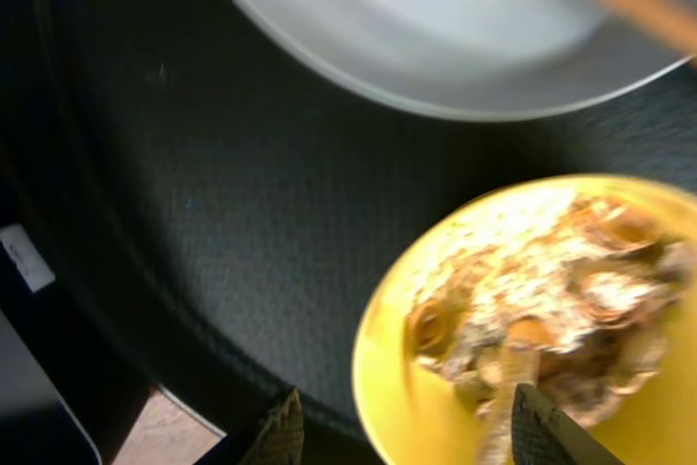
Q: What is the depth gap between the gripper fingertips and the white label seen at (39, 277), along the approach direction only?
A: 0.069 m
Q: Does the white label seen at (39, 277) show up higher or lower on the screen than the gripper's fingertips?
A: higher
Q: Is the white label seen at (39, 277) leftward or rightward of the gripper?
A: left
